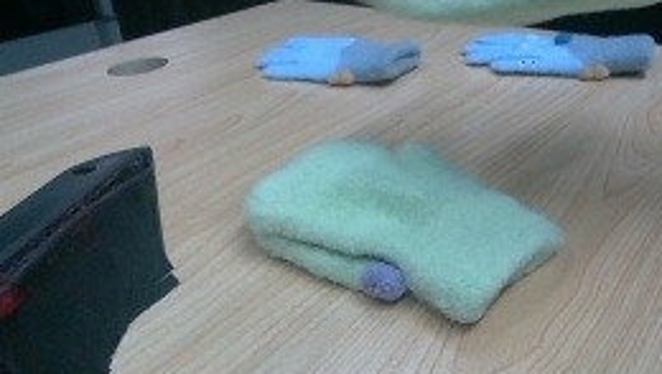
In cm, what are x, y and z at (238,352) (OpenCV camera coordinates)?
(-2.9, 5.3, 18.2)

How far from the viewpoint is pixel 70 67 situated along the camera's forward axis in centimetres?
48.9

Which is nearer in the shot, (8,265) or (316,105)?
(8,265)

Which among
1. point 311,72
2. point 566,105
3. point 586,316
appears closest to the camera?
point 586,316

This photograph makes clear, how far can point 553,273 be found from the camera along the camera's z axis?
0.648 ft

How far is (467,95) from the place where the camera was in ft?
1.16

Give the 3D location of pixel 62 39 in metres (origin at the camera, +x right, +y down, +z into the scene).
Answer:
(-0.787, -0.438, 1.658)

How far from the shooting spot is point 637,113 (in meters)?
0.31

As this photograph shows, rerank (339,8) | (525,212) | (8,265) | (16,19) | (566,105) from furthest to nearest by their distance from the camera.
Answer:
(16,19) > (339,8) > (566,105) > (525,212) > (8,265)

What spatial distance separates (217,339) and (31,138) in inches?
9.32

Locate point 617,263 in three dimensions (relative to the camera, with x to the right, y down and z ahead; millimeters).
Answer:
(106, 28, 198)

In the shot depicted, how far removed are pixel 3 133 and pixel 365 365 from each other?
308 millimetres

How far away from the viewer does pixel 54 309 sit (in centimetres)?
7.3

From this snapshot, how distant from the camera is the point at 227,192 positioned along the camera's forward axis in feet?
0.90

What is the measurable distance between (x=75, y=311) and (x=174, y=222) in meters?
0.18

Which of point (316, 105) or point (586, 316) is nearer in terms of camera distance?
point (586, 316)

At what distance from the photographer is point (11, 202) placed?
0.28 meters

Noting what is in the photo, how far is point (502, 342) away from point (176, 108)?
0.28 metres

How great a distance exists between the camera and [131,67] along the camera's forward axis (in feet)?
1.55

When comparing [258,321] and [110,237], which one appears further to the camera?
[258,321]

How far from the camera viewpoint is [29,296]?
69mm

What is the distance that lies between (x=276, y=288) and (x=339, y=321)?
3.0 cm

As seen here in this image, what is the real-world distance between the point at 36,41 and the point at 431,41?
1513 millimetres
